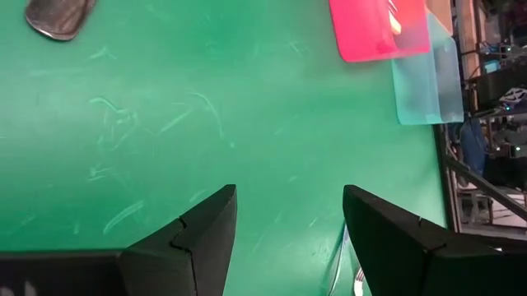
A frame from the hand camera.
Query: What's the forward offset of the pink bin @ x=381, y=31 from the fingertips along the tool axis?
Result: about 22.5 centimeters
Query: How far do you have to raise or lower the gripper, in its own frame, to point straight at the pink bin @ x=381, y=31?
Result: up 7.9 centimeters
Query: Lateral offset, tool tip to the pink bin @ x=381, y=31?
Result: right 11.7 centimeters
